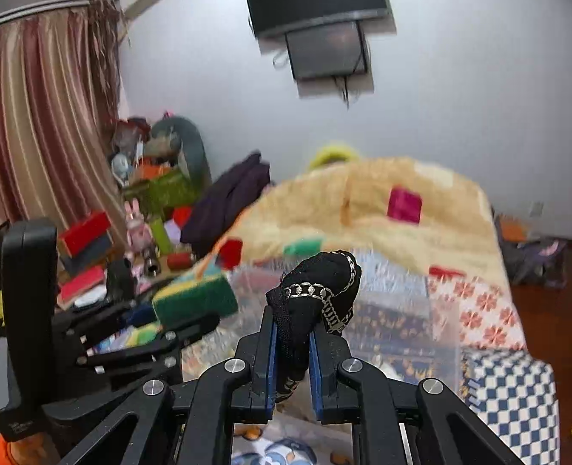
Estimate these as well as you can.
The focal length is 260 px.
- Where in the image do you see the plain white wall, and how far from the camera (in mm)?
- (x=466, y=96), 977 mm
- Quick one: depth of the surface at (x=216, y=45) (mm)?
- 1321 mm
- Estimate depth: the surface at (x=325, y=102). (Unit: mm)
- 1312 mm
